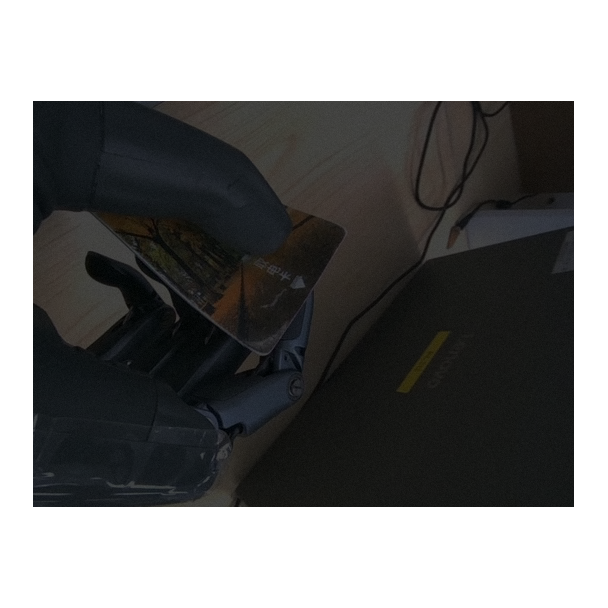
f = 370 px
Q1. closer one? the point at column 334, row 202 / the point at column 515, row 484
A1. The point at column 515, row 484

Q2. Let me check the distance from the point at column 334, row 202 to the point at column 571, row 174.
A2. 47.6 cm

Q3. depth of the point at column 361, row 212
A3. 38.8 cm

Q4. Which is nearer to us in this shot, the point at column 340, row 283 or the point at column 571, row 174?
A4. The point at column 340, row 283

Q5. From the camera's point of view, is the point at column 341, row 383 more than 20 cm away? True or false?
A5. True

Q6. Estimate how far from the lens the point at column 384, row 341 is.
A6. 37.2 cm

